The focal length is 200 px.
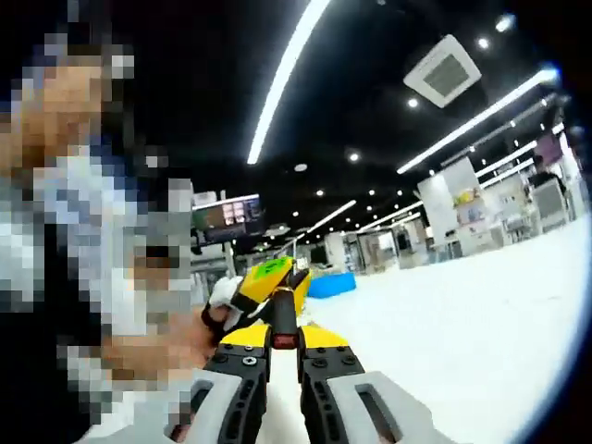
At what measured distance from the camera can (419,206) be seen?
4.816m

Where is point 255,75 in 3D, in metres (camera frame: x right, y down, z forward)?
(-0.366, -1.799, 1.660)

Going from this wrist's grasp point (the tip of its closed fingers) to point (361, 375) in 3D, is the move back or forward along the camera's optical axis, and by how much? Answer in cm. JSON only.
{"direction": "back", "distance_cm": 7.3}

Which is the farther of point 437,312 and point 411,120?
point 411,120

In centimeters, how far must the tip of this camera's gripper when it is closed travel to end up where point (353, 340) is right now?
25.0

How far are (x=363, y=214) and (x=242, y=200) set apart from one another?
174.41 inches

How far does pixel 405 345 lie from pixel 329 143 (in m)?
3.289

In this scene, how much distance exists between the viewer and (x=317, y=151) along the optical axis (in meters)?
3.152

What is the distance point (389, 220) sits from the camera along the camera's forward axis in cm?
516.4

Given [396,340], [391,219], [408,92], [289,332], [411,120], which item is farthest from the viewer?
[391,219]

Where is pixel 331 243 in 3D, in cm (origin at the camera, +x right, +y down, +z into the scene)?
(126.7, 30.3, 557.8)

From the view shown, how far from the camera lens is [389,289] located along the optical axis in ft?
2.175

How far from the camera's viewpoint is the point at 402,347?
0.215 meters

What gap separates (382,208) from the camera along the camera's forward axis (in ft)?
17.021

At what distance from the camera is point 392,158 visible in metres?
3.449

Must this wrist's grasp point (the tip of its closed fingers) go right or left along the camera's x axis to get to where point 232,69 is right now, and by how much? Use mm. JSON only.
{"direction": "left", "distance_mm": 624}

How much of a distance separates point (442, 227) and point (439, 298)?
4.966 metres

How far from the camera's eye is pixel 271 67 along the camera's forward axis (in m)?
1.577

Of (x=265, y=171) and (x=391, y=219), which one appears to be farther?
(x=391, y=219)

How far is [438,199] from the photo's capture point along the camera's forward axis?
3.857 meters

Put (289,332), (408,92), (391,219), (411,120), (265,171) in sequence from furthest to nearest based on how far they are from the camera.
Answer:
(391,219) → (265,171) → (411,120) → (408,92) → (289,332)

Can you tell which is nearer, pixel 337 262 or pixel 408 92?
pixel 408 92

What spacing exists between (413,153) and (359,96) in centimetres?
205.4

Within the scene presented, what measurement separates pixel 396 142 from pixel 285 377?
391.9 centimetres

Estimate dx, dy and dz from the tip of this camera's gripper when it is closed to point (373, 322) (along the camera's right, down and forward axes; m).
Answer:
(0.178, 0.143, 0.244)

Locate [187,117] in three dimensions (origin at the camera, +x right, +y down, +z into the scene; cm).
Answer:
(-135.3, -156.6, 202.7)

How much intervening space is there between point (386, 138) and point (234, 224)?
9.851 feet
